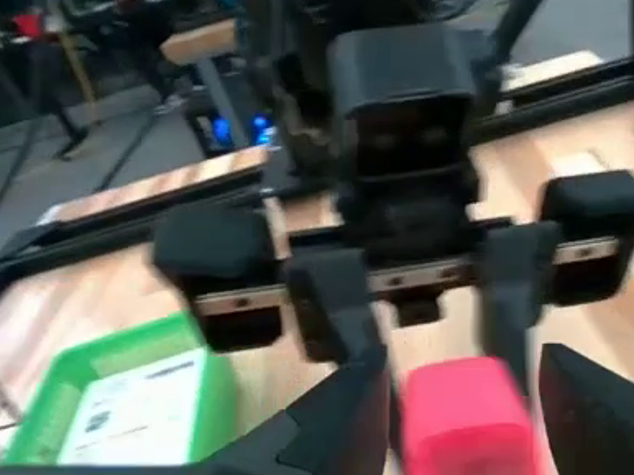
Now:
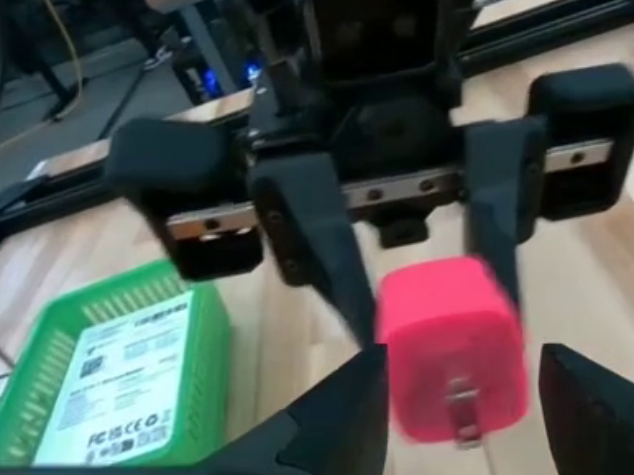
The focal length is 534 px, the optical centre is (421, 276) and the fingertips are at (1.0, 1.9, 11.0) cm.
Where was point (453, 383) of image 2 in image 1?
out of view
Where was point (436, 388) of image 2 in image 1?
out of view
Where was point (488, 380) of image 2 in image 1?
out of view
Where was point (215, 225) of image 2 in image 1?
[244, 304]
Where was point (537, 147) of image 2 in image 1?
[549, 245]
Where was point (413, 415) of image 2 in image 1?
out of view
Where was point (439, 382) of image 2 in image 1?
out of view
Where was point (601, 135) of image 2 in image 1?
[608, 233]
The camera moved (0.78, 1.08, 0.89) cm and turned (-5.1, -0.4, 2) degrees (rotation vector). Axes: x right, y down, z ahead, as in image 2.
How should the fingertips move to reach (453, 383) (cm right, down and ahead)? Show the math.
Same point in image 1: out of view, so can't triangulate
Depth ≈ 12.3 cm
Right of the camera = (x − centre x) × depth ÷ focal length = (453 − 421) × 12.3 ÷ 534 = 0.7 cm
Down from the camera = (y − centre y) × depth ÷ focal length = (383 − 276) × 12.3 ÷ 534 = 2.5 cm
Offset = (right, down, depth) − fingertips = (0.7, 2.5, 12.3) − (1.0, 1.9, 11.0) = (-0.3, 0.6, 1.3) cm
Between the fingers? maybe
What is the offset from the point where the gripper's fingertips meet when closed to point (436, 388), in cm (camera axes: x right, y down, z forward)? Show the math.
Same point in image 1: out of view, so can't triangulate
Depth ≈ 12.3 cm
Right of the camera = (x − centre x) × depth ÷ focal length = (436 − 421) × 12.3 ÷ 534 = 0.3 cm
Down from the camera = (y − centre y) × depth ÷ focal length = (388 − 276) × 12.3 ÷ 534 = 2.6 cm
Offset = (right, down, depth) − fingertips = (0.3, 2.6, 12.3) − (1.0, 1.9, 11.0) = (-0.7, 0.7, 1.3) cm
Between the fingers? maybe
